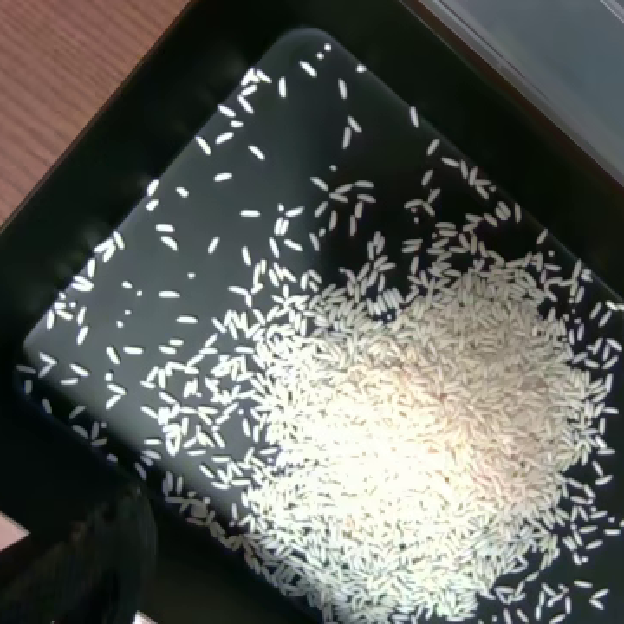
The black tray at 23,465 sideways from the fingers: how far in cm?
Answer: About 12.4 cm to the left, I think.
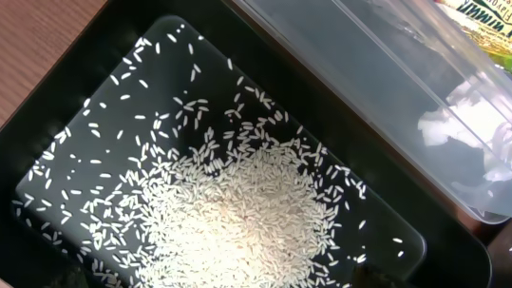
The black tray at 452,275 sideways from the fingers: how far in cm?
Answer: About 15.5 cm to the right, I think.
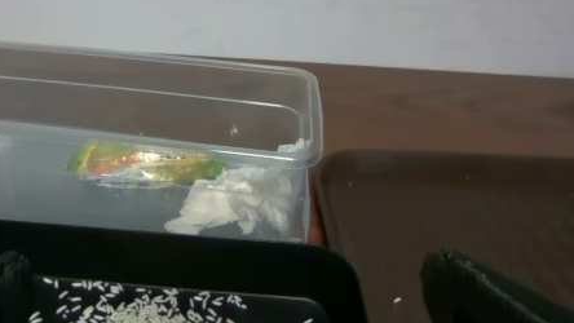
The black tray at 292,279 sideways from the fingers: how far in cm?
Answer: About 4.3 cm to the right, I think.
